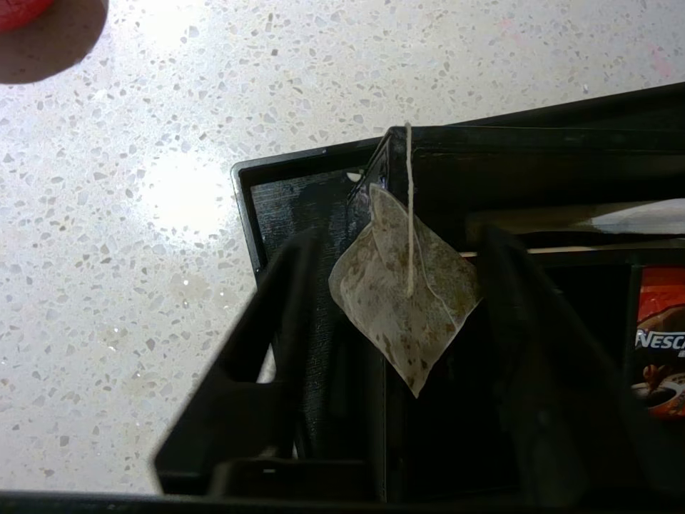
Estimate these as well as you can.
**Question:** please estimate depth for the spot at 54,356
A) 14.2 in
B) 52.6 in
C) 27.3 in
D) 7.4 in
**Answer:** D

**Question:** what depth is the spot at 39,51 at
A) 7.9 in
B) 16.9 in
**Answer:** A

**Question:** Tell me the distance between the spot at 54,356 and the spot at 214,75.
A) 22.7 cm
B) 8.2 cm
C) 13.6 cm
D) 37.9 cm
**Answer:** C

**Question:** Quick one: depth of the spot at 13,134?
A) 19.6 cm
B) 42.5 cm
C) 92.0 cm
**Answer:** A

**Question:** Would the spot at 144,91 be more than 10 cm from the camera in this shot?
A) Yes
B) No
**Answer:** A

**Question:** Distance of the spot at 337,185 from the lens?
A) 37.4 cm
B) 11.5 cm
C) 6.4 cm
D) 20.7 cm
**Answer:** D

